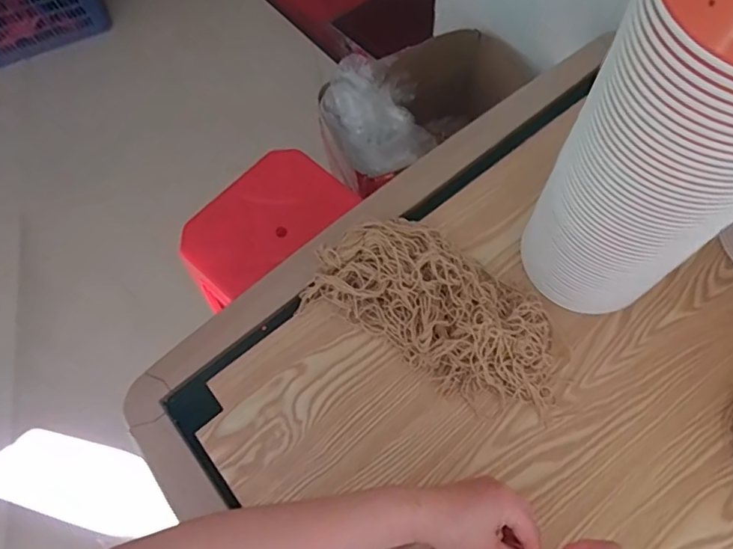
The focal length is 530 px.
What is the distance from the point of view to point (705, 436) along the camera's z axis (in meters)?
0.58

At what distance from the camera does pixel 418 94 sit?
1.24 metres

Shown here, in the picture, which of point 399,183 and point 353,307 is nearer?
point 353,307

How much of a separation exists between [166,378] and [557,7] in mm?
1083

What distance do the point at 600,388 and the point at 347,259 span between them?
33.7 centimetres

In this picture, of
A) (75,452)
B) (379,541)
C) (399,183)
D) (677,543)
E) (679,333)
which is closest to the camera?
(379,541)

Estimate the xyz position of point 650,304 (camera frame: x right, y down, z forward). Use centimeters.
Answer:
(35.3, 3.8, 64.2)

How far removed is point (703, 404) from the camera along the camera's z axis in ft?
1.95

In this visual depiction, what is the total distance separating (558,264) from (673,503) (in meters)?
0.29

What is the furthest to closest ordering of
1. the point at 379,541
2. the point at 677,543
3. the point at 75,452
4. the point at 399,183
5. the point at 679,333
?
the point at 75,452 > the point at 399,183 > the point at 679,333 > the point at 677,543 > the point at 379,541

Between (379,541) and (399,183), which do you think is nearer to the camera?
(379,541)

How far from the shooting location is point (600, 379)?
0.61 meters

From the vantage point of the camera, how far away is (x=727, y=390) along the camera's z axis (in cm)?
59.5

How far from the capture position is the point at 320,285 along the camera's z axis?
670 mm

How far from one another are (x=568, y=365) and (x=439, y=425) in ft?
0.56

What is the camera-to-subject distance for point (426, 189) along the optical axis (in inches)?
28.85

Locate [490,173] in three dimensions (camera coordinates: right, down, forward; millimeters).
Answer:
(174, -142, 729)

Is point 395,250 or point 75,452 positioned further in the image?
point 75,452

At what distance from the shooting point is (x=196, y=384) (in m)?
0.65

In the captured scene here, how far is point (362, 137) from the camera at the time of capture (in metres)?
1.01

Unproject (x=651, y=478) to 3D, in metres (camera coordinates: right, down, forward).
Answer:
(0.314, 0.225, 0.569)

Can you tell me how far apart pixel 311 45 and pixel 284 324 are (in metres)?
2.01

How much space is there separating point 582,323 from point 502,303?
106mm
